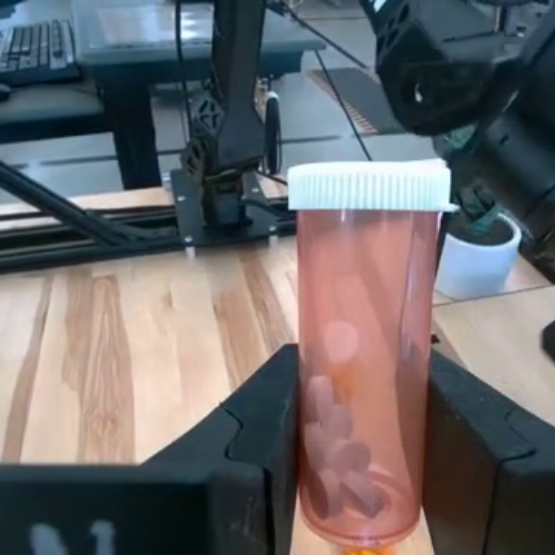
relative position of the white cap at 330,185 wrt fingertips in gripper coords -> left: 0.6cm, up: 4.2cm and back: 1.7cm
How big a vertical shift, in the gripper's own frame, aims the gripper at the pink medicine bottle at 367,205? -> up: 3.9cm
